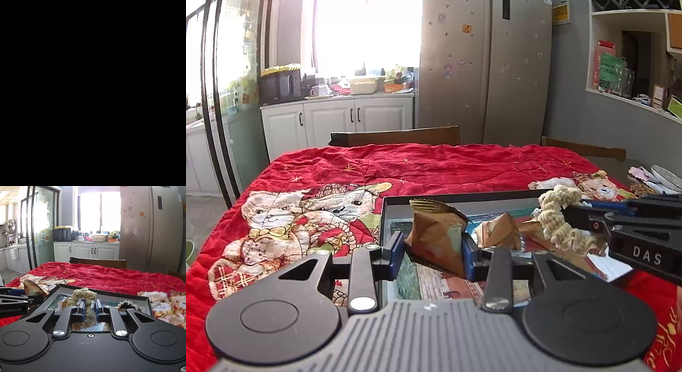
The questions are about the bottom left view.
**What's the camera's distance to the packet at (34, 288)?
A. 0.13 m B. 0.19 m**
B. 0.19 m

**What's the camera's distance to the cream crocheted scrunchie at (83, 296)?
A. 0.08 m B. 0.15 m**
B. 0.15 m

**What's the camera's distance to the point at (62, 203)?
A. 3.98 m B. 1.99 m**
B. 1.99 m

**What's the camera's distance to the point at (141, 308)?
A. 1.79 m B. 0.99 m C. 0.30 m D. 0.55 m**
C. 0.30 m

**What's the camera's distance to the point at (42, 227)?
A. 1.00 m B. 1.84 m**
B. 1.84 m

**What's the camera's distance to the point at (39, 231)?
A. 3.90 m B. 1.79 m**
B. 1.79 m

**The point at (166, 202) is how far from the camera?
A. 0.87 m B. 1.75 m**
A. 0.87 m

